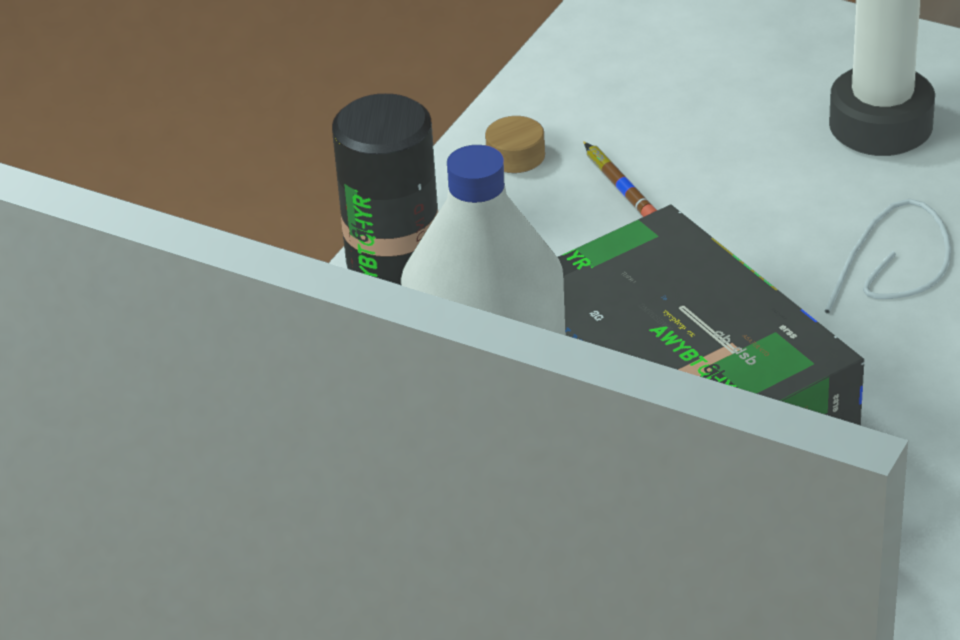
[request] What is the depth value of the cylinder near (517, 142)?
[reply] Its depth is about 189 cm.
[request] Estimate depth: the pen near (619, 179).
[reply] It's about 187 cm away.
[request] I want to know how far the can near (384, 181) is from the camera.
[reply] 174 cm, roughly.
